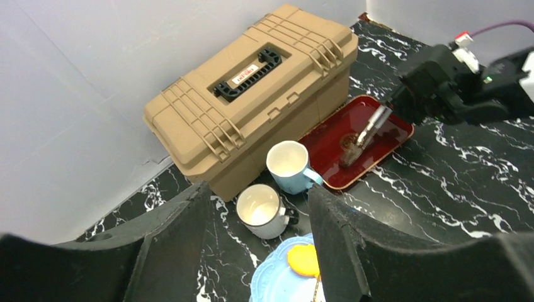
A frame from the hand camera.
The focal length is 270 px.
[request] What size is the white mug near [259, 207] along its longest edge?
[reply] I make the white mug near [259, 207] about 0.113 meters.
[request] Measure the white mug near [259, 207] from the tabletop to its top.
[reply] Its top is 0.095 meters up.
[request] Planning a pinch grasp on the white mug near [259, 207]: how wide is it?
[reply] Something like 0.081 meters.
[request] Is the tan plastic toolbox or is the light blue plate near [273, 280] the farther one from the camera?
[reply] That would be the tan plastic toolbox.
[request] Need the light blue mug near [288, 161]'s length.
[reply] I make the light blue mug near [288, 161] about 0.112 meters.
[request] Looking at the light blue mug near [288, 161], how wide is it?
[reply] Somewhere near 0.076 meters.
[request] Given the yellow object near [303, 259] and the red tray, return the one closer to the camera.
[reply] That's the yellow object.
